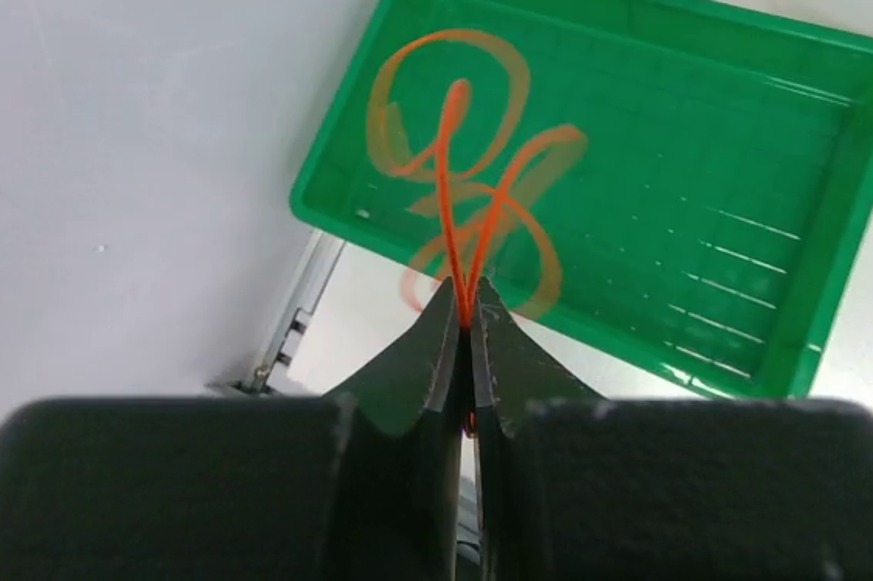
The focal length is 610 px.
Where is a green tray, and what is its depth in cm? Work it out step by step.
Location: (719, 132)
Edge pixels: (351, 61), (860, 241)
Span in the image = √((860 - 351)² + (241 - 61)²) = 540 px
Real span ≈ 37.5 cm
Distance = focal length · real span / span in the image = 610 · 37.5 / 540 = 42.4 cm
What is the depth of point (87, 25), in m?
0.329
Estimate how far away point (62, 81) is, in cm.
32.9
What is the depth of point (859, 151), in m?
0.381
